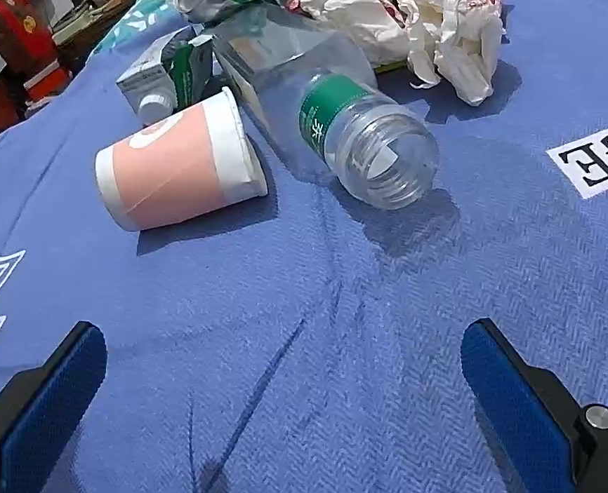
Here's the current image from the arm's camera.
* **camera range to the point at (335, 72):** 19.4 cm
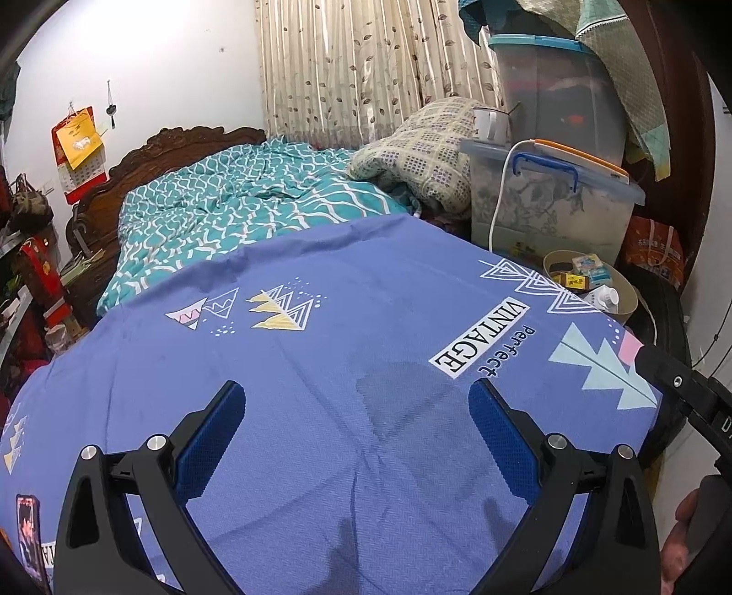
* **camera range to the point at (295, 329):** 35.0 cm
